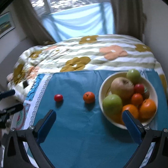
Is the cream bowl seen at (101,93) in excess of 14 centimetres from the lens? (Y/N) Y
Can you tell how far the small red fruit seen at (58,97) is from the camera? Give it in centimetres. 27.5
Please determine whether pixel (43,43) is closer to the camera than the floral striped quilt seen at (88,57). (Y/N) N
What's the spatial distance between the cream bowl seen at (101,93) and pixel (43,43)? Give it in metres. 1.770
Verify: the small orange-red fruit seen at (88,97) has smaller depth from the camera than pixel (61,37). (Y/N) Y
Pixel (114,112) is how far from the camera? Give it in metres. 0.170
